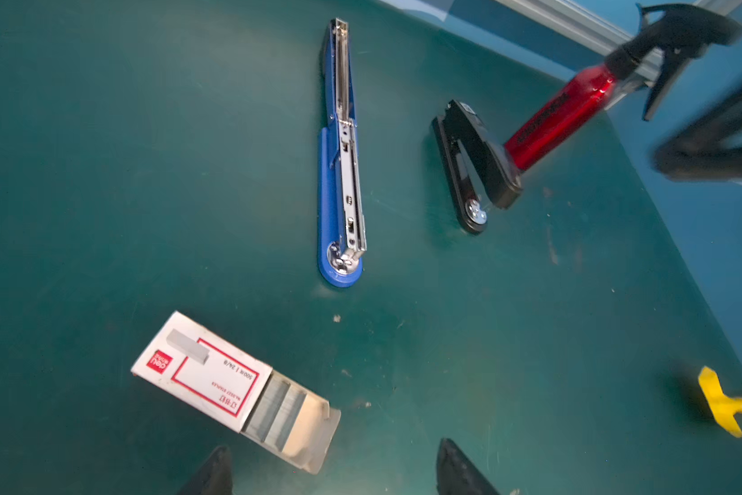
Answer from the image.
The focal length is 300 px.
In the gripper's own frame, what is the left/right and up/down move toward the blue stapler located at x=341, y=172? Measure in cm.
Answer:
right by 1.0 / up by 4.8
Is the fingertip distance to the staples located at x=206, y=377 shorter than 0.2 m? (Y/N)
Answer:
Y
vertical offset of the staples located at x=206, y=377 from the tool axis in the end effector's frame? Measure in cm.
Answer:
down by 3.9
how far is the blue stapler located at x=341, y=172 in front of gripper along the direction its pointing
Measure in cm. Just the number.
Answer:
19.1
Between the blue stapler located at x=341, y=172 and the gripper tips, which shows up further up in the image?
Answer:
the blue stapler located at x=341, y=172
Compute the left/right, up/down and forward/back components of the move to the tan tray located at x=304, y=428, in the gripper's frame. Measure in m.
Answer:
left by 0.016 / down by 0.074 / forward by 0.066
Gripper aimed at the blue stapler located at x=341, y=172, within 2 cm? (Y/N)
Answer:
N
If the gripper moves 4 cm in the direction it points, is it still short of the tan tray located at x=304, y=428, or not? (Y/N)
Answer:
Y
